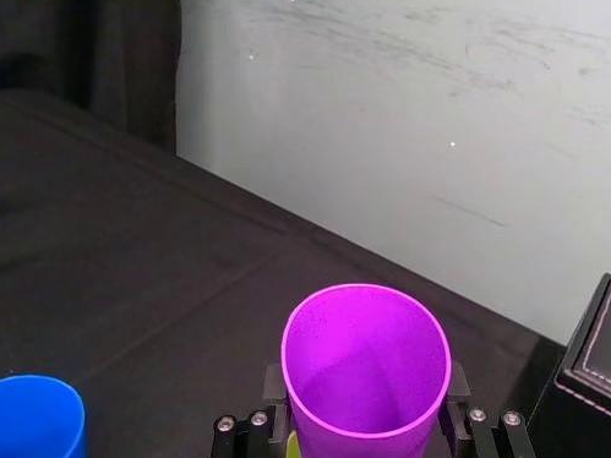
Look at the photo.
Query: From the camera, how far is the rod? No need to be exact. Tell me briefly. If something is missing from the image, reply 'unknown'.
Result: unknown
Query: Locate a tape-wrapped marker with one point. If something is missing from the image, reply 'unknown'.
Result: unknown
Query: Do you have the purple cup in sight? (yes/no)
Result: Yes.
